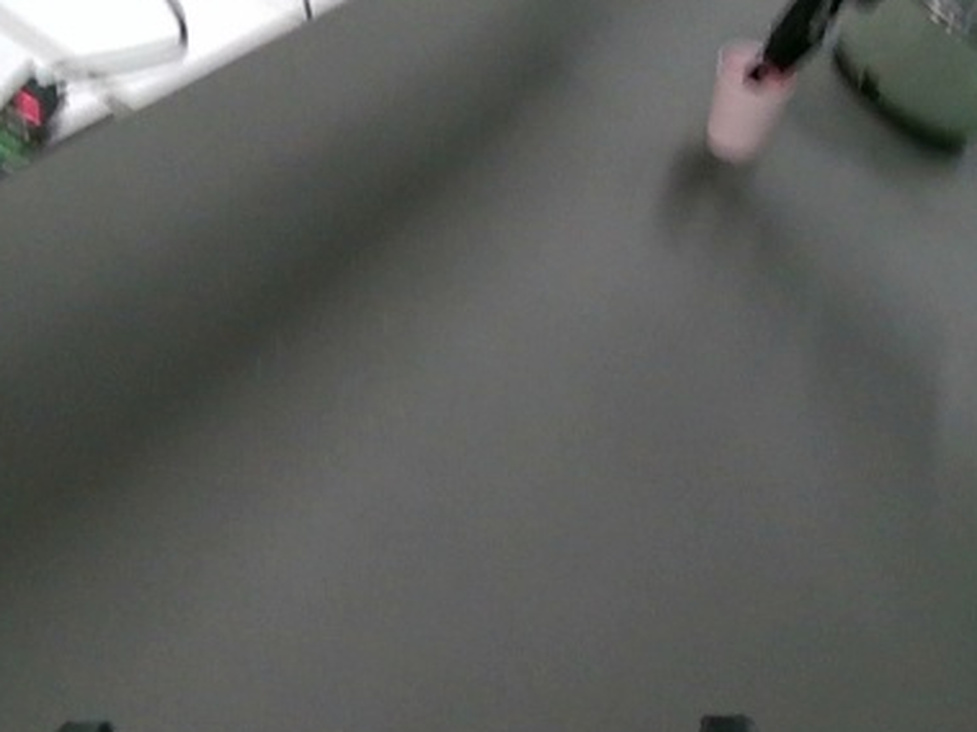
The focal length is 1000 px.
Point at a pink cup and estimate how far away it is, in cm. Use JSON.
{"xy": [751, 104], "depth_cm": 98.3}
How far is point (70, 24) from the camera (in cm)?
75.6
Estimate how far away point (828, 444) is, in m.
0.80
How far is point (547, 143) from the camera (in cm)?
91.3
